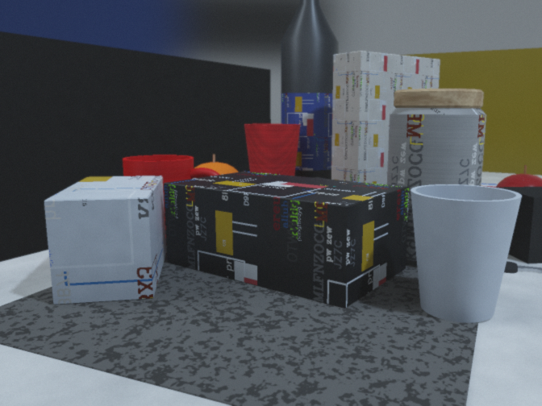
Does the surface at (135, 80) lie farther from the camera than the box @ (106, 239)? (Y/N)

Y

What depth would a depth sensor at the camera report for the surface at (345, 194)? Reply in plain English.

Along the camera's viewing axis, the surface at (345, 194) is 349 mm out.

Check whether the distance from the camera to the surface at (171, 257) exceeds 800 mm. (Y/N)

N

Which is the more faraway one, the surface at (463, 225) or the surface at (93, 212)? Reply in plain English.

Out of the surface at (463, 225) and the surface at (93, 212), the one further from the camera is the surface at (93, 212).

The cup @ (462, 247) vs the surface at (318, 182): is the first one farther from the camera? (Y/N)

N

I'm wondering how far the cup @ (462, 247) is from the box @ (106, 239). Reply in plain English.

Measured point to point, the box @ (106, 239) and the cup @ (462, 247) are 226 mm apart.

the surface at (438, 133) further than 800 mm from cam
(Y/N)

N

